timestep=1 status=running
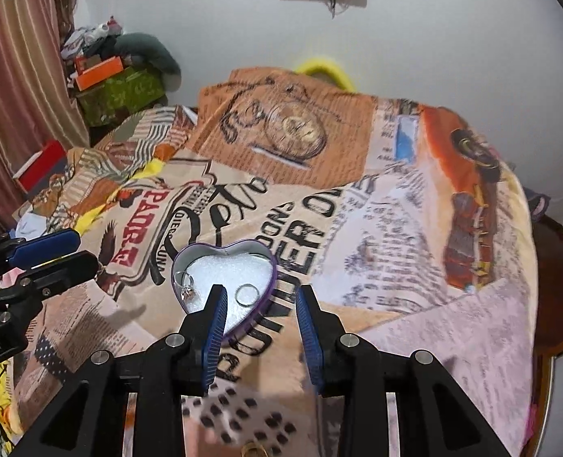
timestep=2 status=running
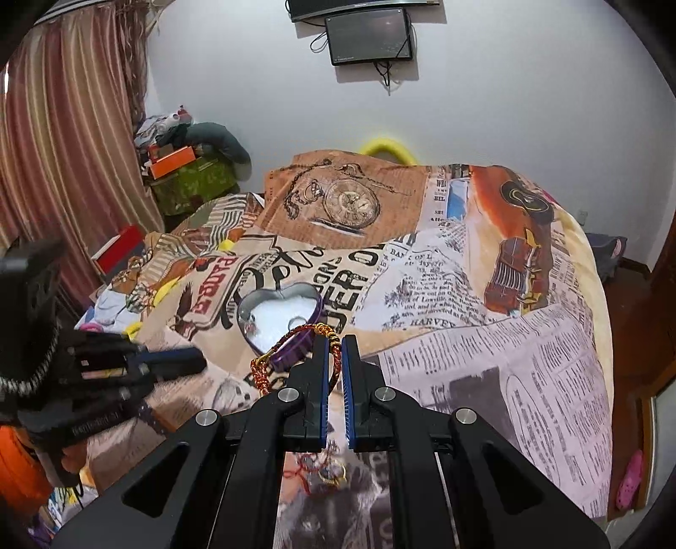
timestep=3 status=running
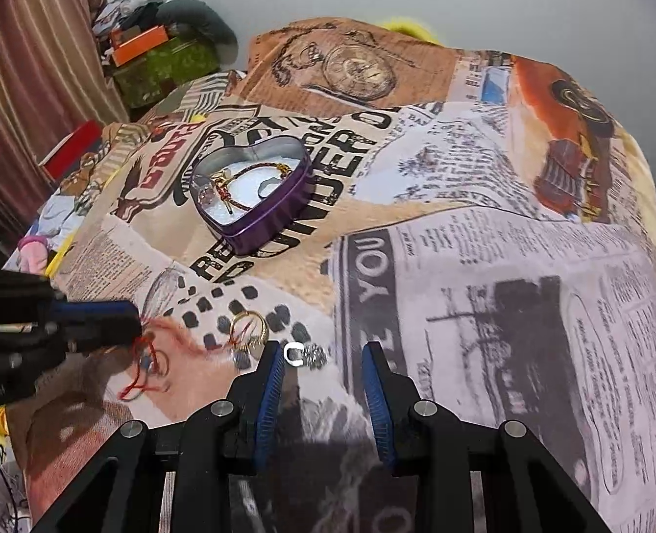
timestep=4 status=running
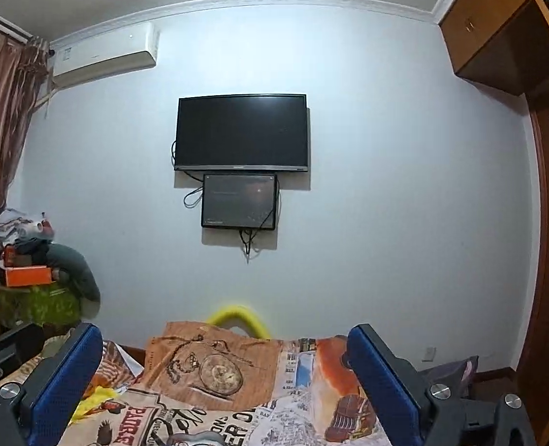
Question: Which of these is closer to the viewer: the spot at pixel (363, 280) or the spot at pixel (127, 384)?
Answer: The spot at pixel (127, 384).

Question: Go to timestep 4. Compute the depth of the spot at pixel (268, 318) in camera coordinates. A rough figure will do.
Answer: Approximately 163 cm.

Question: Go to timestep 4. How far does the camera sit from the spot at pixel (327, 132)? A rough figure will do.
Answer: Approximately 164 cm.

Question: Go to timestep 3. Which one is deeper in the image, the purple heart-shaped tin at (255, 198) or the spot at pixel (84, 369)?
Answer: The purple heart-shaped tin at (255, 198).

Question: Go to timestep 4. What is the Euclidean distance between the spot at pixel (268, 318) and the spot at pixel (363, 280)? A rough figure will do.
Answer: Approximately 58 cm.

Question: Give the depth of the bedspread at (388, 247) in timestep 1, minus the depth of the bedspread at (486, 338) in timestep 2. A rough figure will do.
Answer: 3 cm.

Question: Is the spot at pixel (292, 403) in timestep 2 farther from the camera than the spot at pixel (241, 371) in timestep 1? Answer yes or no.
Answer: No.

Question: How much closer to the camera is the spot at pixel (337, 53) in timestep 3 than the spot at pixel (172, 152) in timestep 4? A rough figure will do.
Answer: 122 cm.

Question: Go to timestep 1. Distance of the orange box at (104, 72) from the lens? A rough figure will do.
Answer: Approximately 91 cm.

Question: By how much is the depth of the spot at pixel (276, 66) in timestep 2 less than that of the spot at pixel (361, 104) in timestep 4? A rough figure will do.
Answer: 55 cm.

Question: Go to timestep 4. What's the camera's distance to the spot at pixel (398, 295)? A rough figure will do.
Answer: Approximately 161 cm.

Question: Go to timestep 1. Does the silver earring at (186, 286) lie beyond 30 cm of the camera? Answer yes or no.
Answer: No.

